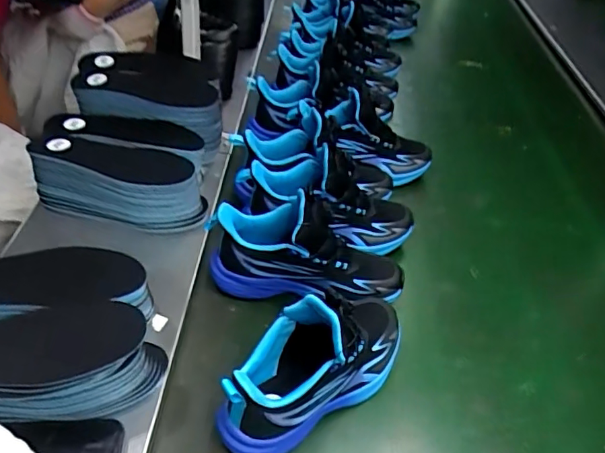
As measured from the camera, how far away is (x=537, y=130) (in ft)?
3.411

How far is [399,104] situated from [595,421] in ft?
2.236

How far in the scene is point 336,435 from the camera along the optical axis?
524 millimetres

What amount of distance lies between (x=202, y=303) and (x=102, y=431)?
204mm

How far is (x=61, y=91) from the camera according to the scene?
3.845 ft

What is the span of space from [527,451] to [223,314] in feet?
1.231

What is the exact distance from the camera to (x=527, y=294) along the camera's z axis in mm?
700

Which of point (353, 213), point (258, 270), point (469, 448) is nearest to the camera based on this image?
point (469, 448)

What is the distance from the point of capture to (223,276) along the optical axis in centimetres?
63.1

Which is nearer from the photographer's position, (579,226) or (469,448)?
(469,448)

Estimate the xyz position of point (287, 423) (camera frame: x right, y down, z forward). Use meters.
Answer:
(-0.014, 0.184, 0.471)

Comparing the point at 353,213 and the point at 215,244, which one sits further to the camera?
the point at 353,213

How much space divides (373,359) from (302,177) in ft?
0.915

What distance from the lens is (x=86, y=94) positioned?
75.9 centimetres

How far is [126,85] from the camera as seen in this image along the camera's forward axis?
76.7cm

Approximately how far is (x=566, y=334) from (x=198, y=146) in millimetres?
563

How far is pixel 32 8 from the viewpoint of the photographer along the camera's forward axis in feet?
3.640

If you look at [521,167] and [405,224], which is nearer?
[405,224]

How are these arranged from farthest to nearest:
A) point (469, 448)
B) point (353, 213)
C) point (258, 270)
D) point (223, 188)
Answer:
1. point (223, 188)
2. point (353, 213)
3. point (258, 270)
4. point (469, 448)

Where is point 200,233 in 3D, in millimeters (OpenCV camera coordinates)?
(-141, 10, 712)

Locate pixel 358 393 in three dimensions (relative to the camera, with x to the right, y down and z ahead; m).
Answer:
(0.060, 0.179, 0.539)

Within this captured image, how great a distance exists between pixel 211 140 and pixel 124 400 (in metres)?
0.430

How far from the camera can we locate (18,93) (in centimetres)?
124.0
